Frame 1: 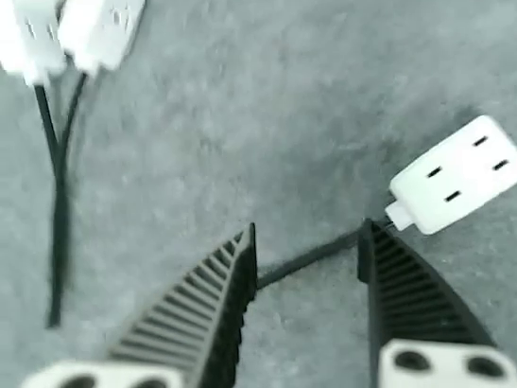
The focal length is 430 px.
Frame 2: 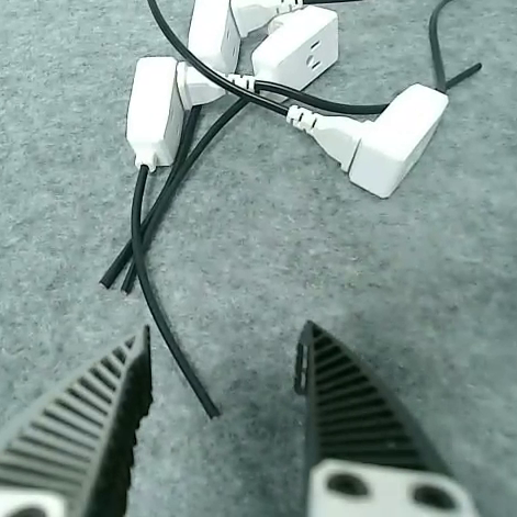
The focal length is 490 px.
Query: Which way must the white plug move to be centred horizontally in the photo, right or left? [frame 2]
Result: Right.
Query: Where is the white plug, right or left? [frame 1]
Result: Right.
